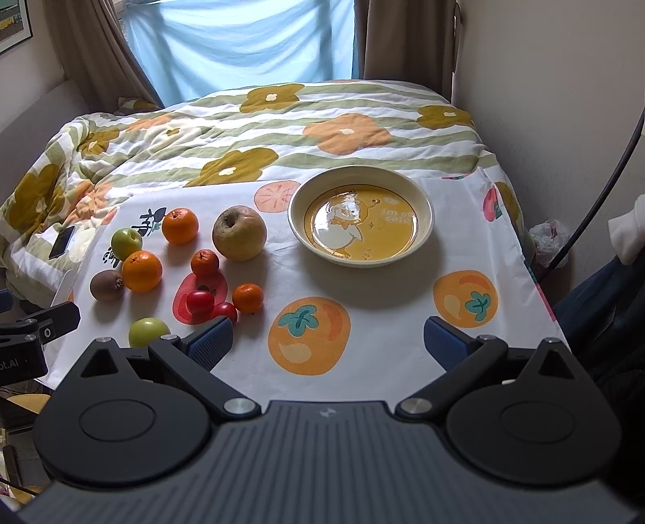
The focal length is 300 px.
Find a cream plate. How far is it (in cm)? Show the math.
Pixel: (423, 203)
Edge pixels: (288, 211), (434, 222)
Span in pixels = √((434 - 288)² + (222 - 211)²) = 146 px
Actual span ≈ 19.7 cm
Distance = focal length × actual span / span in pixels = 300 × 19.7 / 146 = 40.5 cm
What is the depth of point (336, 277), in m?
0.37
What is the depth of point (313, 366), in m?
0.30
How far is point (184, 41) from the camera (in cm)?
125.6
